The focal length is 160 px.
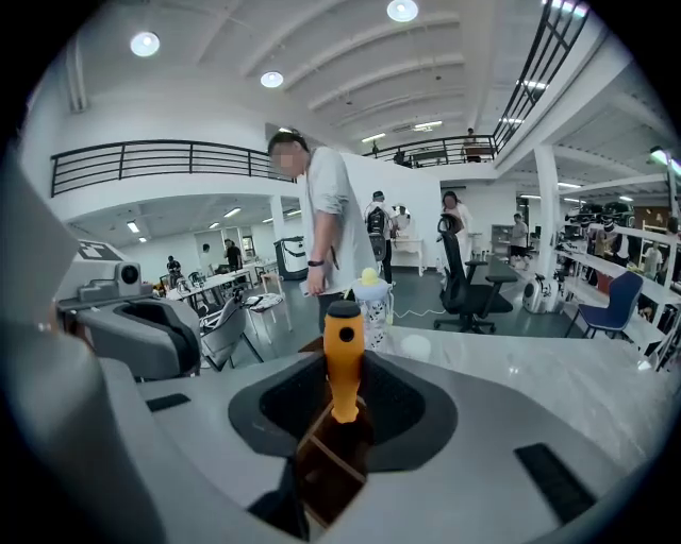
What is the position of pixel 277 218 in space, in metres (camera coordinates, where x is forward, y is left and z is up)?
(4.079, 1.852, 1.517)

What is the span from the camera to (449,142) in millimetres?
3407

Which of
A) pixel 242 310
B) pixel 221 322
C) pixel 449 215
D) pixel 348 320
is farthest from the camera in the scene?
pixel 449 215

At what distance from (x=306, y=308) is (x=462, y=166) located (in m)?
5.298

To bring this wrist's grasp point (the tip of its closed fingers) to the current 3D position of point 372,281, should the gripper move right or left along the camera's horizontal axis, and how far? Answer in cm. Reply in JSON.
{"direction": "right", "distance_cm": 7.1}

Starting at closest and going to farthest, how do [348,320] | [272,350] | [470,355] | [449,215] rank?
[348,320]
[470,355]
[449,215]
[272,350]

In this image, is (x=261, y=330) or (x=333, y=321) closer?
(x=333, y=321)

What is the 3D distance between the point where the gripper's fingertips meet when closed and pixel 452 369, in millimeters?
392

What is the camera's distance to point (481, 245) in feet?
13.088

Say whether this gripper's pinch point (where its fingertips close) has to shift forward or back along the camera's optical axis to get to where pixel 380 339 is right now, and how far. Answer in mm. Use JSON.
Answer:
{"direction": "forward", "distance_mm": 275}

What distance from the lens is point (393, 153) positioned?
423.4 cm

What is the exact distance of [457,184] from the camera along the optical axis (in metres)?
3.830

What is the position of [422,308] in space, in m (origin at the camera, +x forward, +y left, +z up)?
(1.962, -1.031, -0.465)

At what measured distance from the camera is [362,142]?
187.62 inches

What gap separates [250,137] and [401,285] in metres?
5.183

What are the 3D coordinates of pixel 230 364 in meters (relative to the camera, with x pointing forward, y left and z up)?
(1.221, 1.097, -0.881)

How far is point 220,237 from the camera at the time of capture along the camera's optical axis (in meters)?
4.704

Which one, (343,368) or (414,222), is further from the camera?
(414,222)

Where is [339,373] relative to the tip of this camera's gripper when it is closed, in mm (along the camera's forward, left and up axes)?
(-10, -4, -14)

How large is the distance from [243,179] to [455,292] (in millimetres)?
4433

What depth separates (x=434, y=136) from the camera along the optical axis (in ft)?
12.329

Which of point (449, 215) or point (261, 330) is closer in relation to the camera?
point (449, 215)

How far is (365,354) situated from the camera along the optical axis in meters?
0.096

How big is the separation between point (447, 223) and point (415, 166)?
410.5cm

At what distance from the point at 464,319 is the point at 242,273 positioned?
13.733 ft

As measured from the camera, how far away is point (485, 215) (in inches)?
147.22

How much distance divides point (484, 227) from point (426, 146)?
304.2 cm
